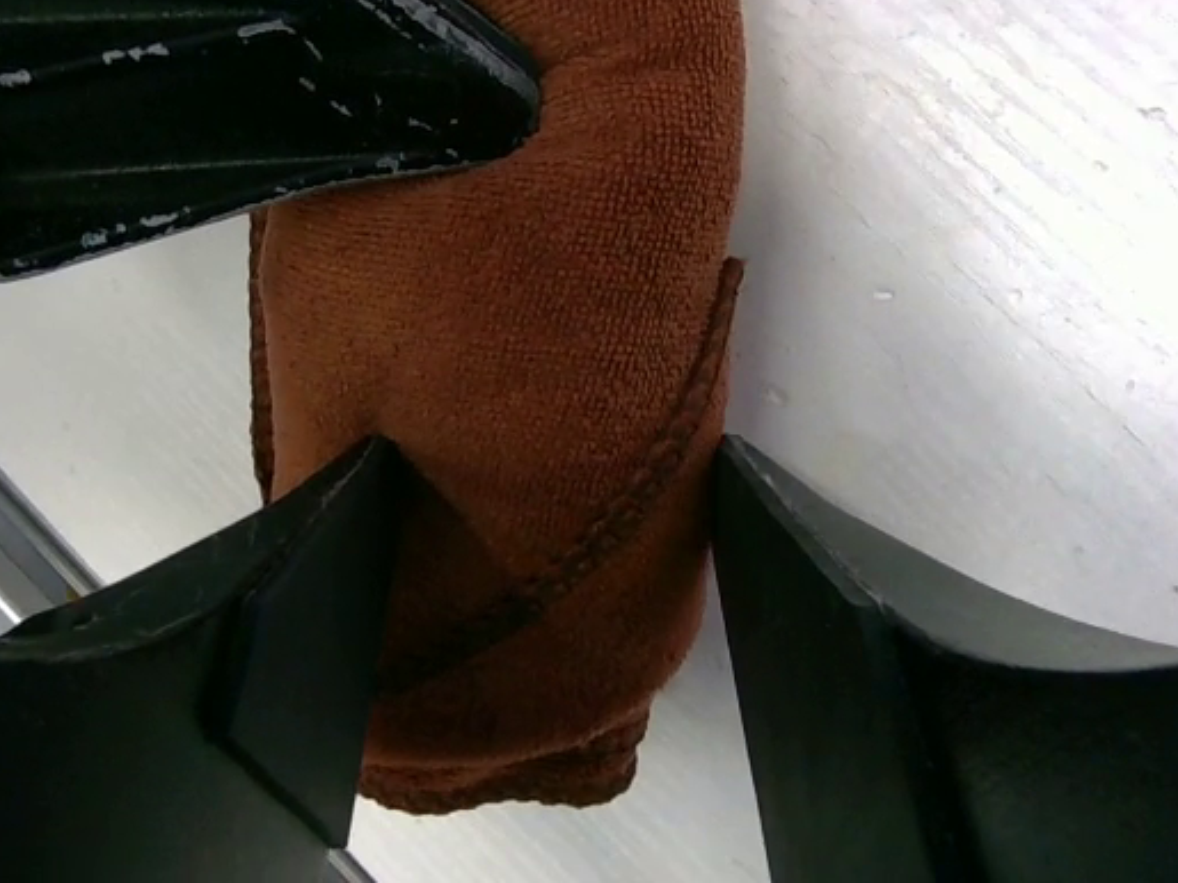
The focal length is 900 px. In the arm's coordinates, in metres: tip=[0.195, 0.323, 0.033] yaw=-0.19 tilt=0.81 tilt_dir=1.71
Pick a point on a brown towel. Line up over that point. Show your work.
Brown towel: at (520, 316)
Where the gripper would land: (552, 456)
Gap right in the image ≈ 0.001 m
Gap up in the image ≈ 0.025 m
Image right, in the arm's axes = (cos(yaw), sin(yaw)) = (cos(-0.19), sin(-0.19)) = (0.982, -0.189)
Image up, in the arm's axes = (-sin(yaw), cos(yaw)) = (0.189, 0.982)
Move = gap right × image right + gap up × image up = 0.001 × (0.982, -0.189) + 0.025 × (0.189, 0.982) = (0.006, 0.024) m
New position = tip + move = (0.195, 0.323) + (0.006, 0.024) = (0.201, 0.347) m
Distance to move = √(0.006² + 0.024²) = 0.025 m
Lined up before the move (within 0.02 m)? 0.025 ≥ 0.02, so no
